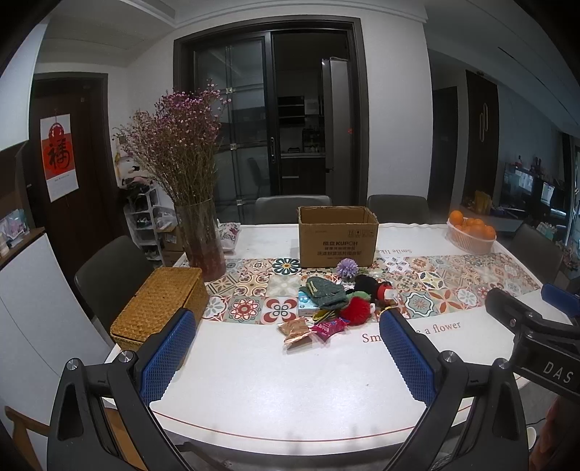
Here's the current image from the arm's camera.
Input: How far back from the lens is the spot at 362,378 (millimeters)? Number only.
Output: 352
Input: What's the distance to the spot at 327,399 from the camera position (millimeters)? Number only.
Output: 323
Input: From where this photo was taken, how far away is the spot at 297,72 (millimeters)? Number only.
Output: 2837
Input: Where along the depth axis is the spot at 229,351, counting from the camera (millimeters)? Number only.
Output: 426
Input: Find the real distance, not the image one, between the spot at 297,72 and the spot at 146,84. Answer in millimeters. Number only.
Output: 2527
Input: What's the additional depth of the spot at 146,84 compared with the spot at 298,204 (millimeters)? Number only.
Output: 280
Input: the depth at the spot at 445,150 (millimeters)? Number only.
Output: 2350
